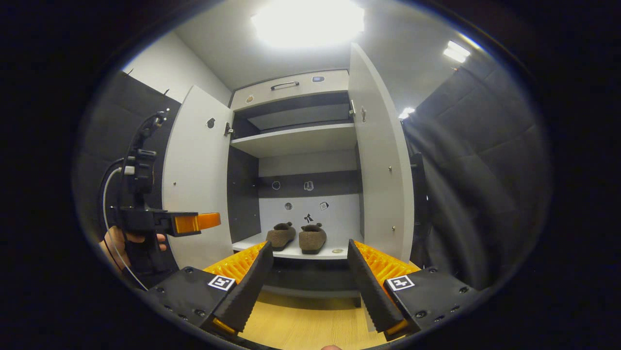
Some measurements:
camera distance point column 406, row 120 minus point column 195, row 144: 706 mm
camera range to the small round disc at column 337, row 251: 438 mm
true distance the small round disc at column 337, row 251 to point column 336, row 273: 222 mm
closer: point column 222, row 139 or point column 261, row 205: Point column 222, row 139
